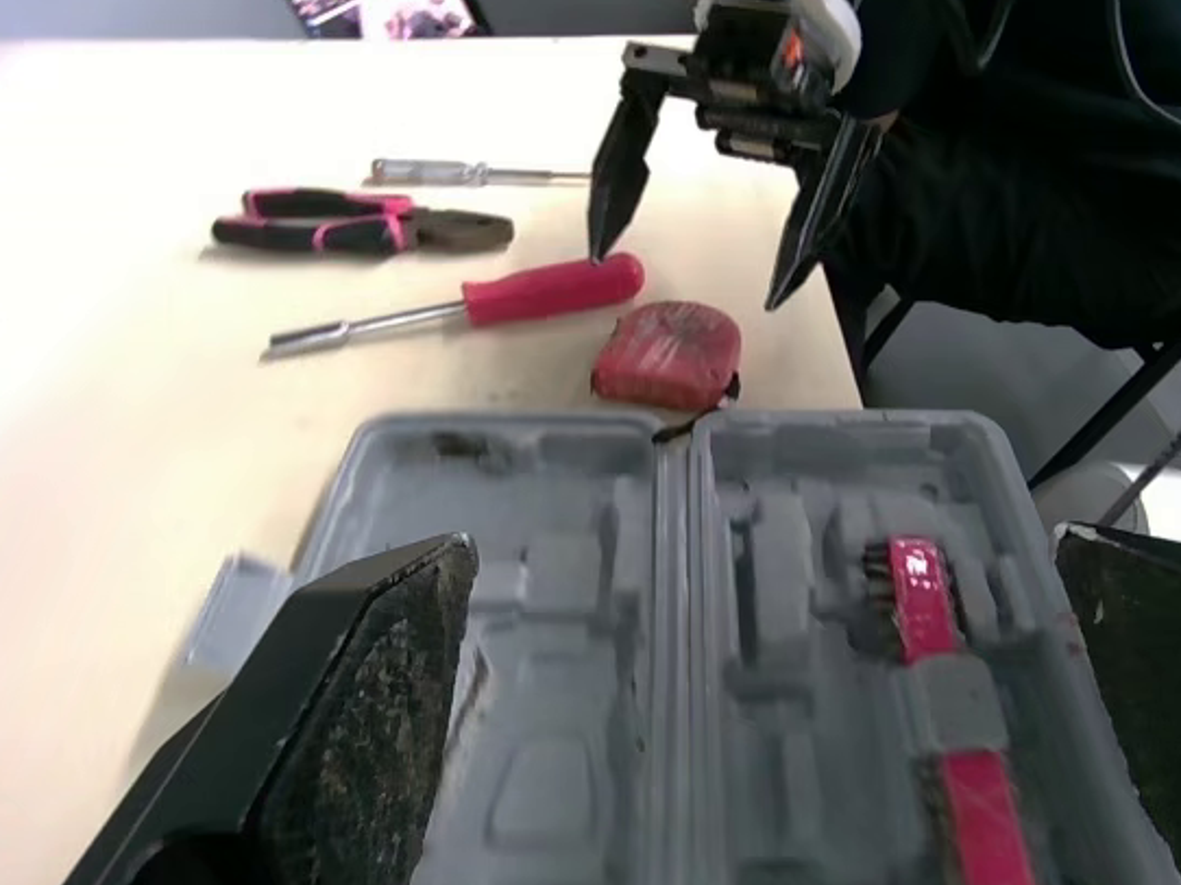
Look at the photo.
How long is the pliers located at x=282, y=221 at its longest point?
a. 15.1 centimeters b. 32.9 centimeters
a. 15.1 centimeters
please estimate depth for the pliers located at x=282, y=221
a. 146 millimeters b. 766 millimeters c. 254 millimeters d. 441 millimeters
d. 441 millimeters
